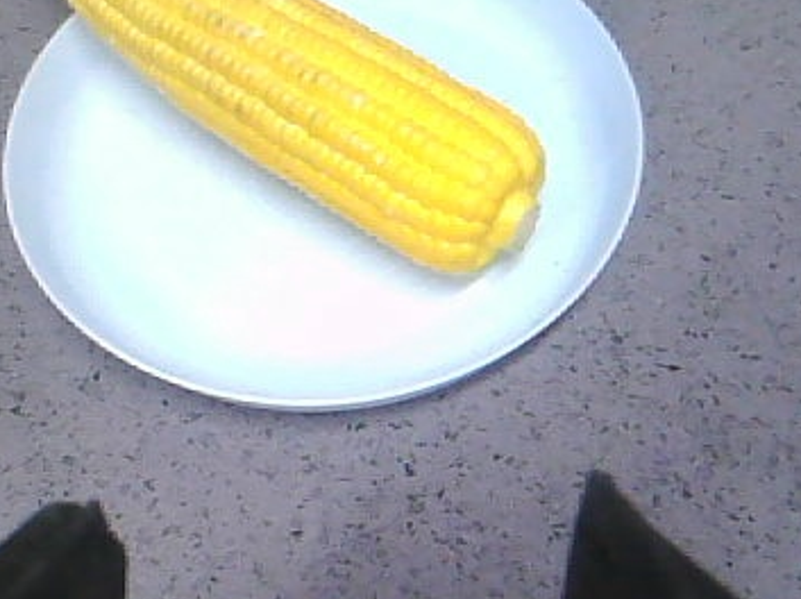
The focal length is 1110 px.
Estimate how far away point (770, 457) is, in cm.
28.3
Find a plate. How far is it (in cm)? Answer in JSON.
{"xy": [212, 277], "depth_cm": 31.7}
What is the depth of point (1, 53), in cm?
37.4
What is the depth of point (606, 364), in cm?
29.9
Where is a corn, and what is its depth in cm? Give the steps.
Position in the image: (427, 164)
Opposite edges: (234, 146), (319, 1)
Size in the image = √((319 − 234)² + (146 − 1)²) = 168 px
Actual size ≈ 4.6 cm
Distance = focal length × actual size ÷ size in the image = 1110 × 4.6 ÷ 168 = 30.4 cm
